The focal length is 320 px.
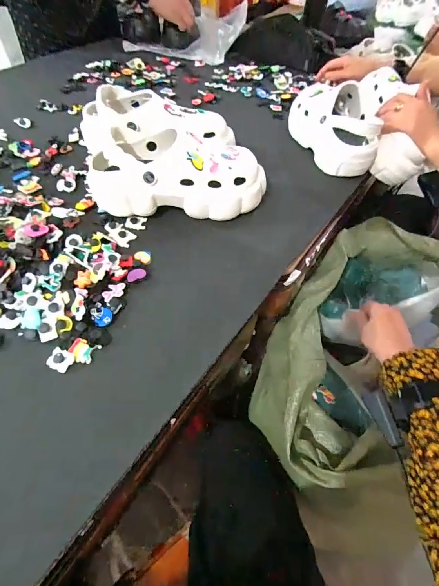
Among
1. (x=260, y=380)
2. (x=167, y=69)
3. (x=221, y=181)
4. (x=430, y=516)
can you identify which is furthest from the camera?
(x=167, y=69)

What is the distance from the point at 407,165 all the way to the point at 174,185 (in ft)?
1.47

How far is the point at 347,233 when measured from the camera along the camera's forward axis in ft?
2.03

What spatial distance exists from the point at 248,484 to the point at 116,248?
1.495ft

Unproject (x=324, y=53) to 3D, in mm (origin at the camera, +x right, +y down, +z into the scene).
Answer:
(311, -706, 932)

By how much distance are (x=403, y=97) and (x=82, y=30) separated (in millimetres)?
951

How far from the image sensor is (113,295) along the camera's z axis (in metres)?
0.39

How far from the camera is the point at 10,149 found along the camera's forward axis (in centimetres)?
59.1

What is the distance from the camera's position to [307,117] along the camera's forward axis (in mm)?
623

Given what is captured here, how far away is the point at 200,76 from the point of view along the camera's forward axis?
87.8cm

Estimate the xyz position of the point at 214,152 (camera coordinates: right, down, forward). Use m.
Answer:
(-0.007, -0.212, 0.477)

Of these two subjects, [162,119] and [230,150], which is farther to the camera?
[162,119]

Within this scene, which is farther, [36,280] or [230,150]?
[230,150]

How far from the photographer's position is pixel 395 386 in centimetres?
39.8

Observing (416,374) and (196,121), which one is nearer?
(416,374)

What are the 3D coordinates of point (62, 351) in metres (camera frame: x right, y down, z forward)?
(-0.171, 0.064, 0.345)

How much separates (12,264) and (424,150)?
0.69 meters

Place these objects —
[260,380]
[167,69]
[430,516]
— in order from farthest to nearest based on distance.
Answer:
[167,69], [260,380], [430,516]

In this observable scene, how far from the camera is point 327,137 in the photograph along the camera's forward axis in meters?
0.58

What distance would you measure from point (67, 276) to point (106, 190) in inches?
5.82

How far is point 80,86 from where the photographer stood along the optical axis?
0.80 metres

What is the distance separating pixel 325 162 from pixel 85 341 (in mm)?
521

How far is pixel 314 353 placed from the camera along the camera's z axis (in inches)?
19.77
